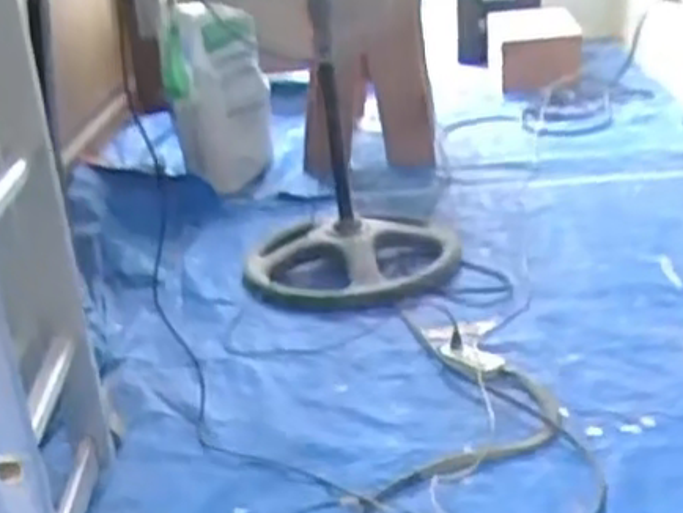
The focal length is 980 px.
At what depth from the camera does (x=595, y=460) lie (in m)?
1.48

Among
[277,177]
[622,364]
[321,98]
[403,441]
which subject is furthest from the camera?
[277,177]

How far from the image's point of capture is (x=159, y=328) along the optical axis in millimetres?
1938

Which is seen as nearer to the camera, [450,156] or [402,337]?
[402,337]

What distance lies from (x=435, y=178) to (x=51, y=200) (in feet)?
4.96

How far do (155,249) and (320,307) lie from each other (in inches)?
18.90

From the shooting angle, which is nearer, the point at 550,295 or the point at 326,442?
the point at 326,442

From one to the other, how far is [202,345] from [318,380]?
261mm

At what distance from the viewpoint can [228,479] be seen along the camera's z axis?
1.52m

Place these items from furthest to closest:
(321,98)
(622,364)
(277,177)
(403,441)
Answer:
(277,177) > (321,98) > (622,364) > (403,441)

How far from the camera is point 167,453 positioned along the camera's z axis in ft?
5.16

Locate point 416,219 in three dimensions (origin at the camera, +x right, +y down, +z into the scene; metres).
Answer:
(0.182, -0.088, 2.408)

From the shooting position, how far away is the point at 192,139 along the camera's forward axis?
272.1cm

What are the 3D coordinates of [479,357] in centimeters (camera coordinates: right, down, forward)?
(25.3, 18.7, 180.3)

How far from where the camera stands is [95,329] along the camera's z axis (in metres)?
1.86

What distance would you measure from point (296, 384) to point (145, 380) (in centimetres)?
28.2

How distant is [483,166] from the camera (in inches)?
110.72

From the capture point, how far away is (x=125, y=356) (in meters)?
1.88

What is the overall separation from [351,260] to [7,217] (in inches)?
39.50

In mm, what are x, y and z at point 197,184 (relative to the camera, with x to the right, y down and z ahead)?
(-380, -187, 2618)

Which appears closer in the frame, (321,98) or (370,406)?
(370,406)

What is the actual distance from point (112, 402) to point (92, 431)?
0.17m

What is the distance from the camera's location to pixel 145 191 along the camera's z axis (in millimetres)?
2540
